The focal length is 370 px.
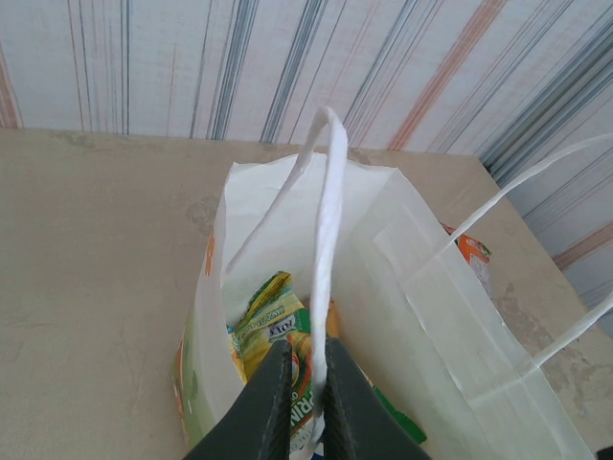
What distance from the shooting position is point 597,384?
55.1 cm

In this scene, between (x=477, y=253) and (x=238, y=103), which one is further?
(x=477, y=253)

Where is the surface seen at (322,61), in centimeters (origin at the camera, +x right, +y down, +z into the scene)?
(2.8, -23.5, 52.8)

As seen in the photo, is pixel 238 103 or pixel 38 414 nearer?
pixel 38 414

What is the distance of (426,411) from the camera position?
24.4 cm

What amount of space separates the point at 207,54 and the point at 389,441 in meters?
0.50

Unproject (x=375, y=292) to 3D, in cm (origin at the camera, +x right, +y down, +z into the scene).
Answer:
(5.4, 4.8, 27.8)

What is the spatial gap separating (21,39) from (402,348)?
484 mm

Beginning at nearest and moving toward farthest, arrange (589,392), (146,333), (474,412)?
(474,412) → (146,333) → (589,392)

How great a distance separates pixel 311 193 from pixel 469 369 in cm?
14.1

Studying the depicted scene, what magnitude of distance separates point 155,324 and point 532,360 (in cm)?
33.6

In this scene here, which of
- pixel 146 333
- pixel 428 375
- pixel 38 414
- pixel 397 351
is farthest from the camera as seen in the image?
pixel 146 333

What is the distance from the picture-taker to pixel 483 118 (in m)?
0.74

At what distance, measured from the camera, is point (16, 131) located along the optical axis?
18.27 inches

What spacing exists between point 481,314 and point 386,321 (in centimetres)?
8.1

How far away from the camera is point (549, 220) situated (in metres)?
0.77

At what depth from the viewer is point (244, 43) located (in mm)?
471

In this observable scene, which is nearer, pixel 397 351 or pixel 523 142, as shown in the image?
pixel 397 351

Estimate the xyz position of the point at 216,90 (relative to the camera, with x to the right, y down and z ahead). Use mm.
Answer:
(-119, -189, 515)

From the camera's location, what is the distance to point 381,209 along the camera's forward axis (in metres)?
0.26

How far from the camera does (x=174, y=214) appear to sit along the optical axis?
473 millimetres

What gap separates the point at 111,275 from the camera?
39.8 cm

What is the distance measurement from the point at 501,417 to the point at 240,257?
18.3cm
